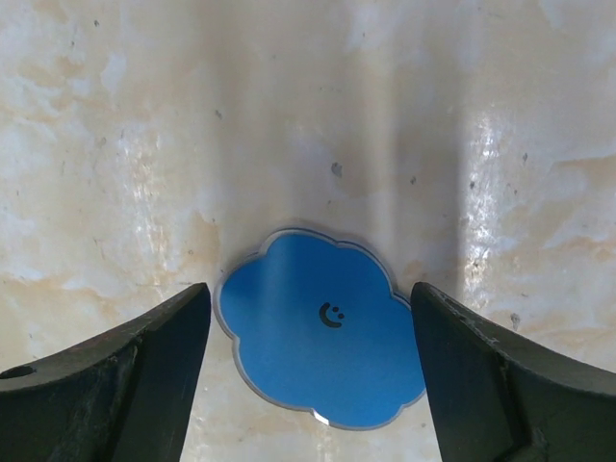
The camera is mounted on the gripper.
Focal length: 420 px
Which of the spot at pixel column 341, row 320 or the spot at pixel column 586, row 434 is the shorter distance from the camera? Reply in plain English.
Of the spot at pixel column 586, row 434 and the spot at pixel column 341, row 320, the one nearer the lens is the spot at pixel column 586, row 434.
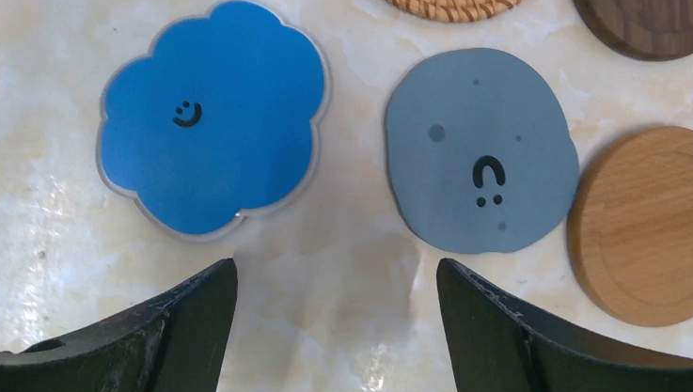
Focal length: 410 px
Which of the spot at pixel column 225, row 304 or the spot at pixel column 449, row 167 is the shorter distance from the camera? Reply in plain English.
Of the spot at pixel column 449, row 167 and the spot at pixel column 225, row 304, the one nearer the lens is the spot at pixel column 225, row 304.
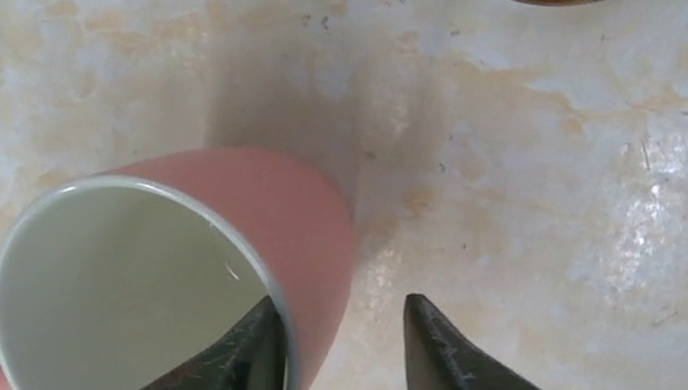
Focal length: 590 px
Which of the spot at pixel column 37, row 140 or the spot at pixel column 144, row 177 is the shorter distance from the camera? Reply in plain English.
Of the spot at pixel column 144, row 177 and the spot at pixel column 37, row 140, the one nearer the lens is the spot at pixel column 144, row 177.
